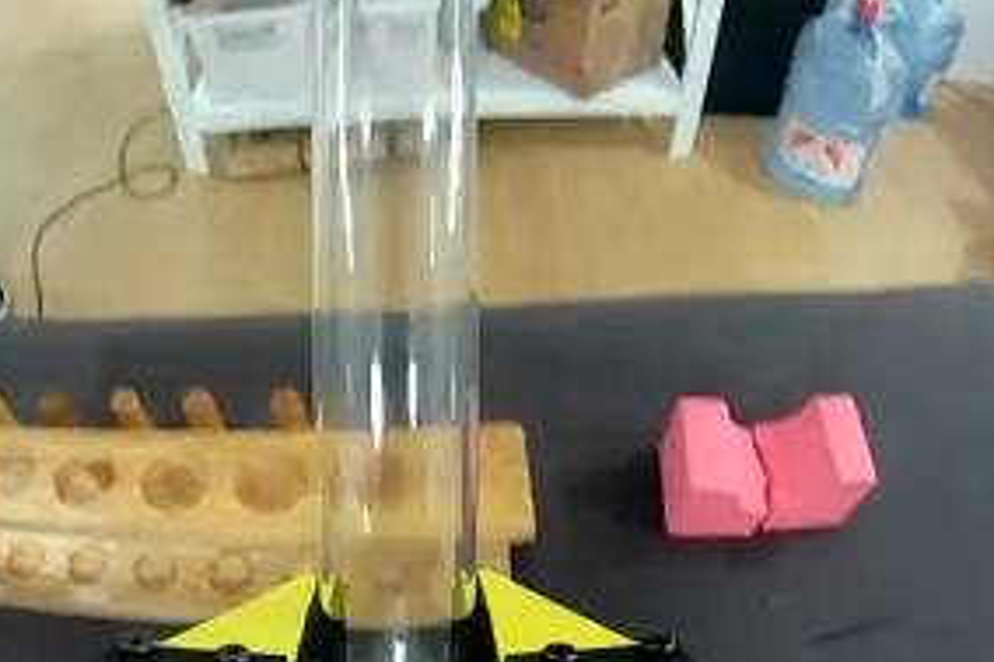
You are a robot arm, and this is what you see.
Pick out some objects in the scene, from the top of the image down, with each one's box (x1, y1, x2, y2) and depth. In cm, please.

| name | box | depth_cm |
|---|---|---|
| white metal shelf | [192, 46, 682, 133] | 155.5 |
| pink block | [658, 396, 766, 539] | 26.1 |
| pink block | [749, 396, 878, 532] | 26.3 |

